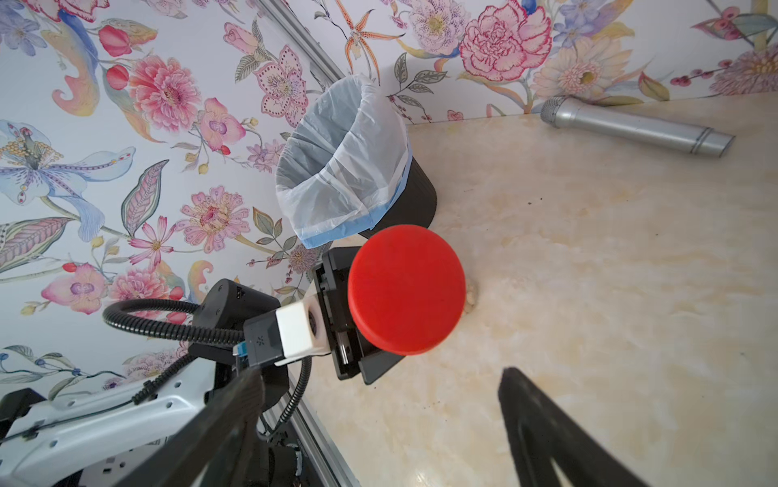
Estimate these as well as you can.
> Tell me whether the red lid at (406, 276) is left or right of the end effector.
Pretty sure it's right.
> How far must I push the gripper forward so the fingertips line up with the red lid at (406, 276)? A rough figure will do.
The red lid at (406, 276) is 0.06 m ahead.
